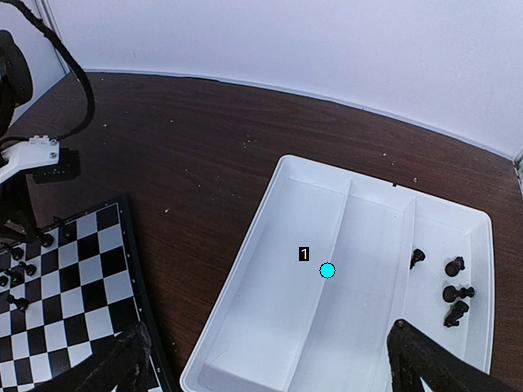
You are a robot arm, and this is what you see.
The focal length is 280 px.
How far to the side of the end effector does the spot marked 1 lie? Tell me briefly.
Probably 6.2 centimetres to the right.
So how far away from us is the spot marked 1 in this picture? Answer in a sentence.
It's roughly 27.6 centimetres from the lens.
